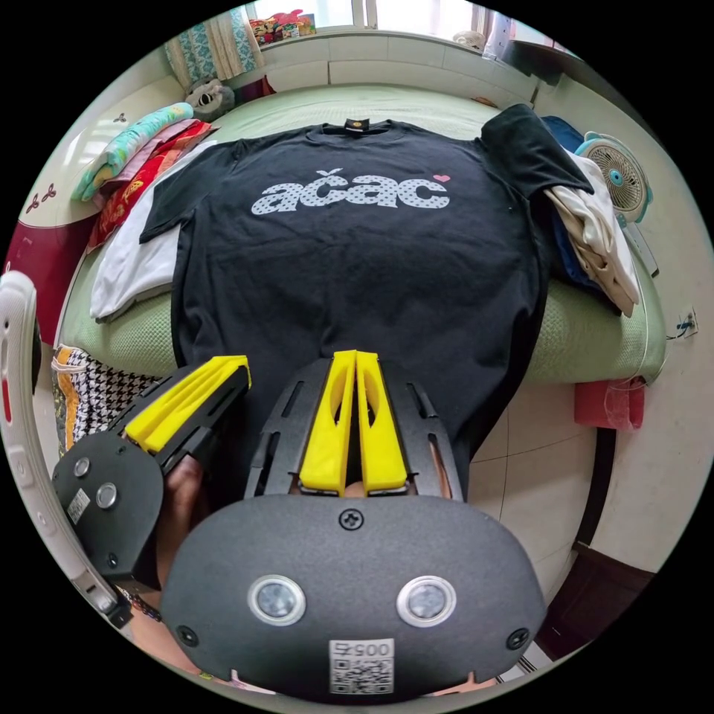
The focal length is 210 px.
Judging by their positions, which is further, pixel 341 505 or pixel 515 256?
pixel 515 256

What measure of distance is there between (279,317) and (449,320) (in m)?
0.195

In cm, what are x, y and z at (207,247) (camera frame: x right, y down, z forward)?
(-24.9, -19.0, 25.9)

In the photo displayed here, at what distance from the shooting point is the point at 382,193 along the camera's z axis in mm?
265

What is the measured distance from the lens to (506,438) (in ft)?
2.081

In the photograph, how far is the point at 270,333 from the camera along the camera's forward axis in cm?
22.9

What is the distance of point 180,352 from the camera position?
9.48 inches

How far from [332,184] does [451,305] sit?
0.917 feet

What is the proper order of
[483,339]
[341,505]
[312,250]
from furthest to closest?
[312,250] → [483,339] → [341,505]

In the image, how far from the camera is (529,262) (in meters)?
0.204

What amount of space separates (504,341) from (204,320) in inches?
15.23

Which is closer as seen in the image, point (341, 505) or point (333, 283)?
point (341, 505)

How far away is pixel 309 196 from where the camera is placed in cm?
26.9

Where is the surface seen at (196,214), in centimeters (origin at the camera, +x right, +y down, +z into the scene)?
(-29.7, -27.0, 25.2)

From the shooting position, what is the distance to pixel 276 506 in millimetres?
46

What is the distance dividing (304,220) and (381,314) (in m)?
0.190

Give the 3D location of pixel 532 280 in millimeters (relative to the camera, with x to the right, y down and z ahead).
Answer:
(224, -105, 200)

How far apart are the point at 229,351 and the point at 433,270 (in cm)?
26.6

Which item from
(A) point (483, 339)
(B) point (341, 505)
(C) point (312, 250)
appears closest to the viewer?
(B) point (341, 505)

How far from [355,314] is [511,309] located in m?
0.186

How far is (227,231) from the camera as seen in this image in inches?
10.33

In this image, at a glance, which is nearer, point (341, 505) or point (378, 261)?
point (341, 505)

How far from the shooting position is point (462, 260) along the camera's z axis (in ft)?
0.739
